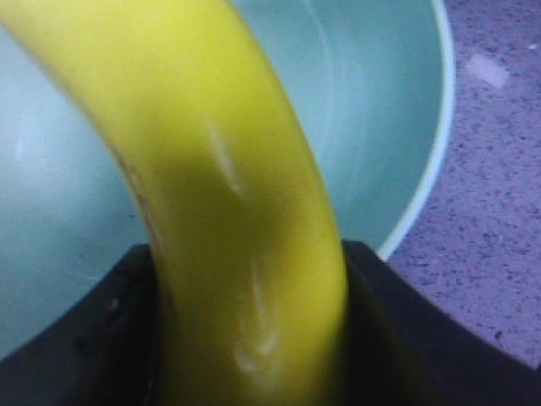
* **measured depth of the yellow banana located at x=212, y=197:** 8.3 centimeters
* **camera depth of the surface at x=40, y=26:** 8.3 centimeters
* **depth reading for the surface at x=429, y=44:** 19.0 centimeters
* **camera range to the surface at x=244, y=180:** 8.4 centimeters
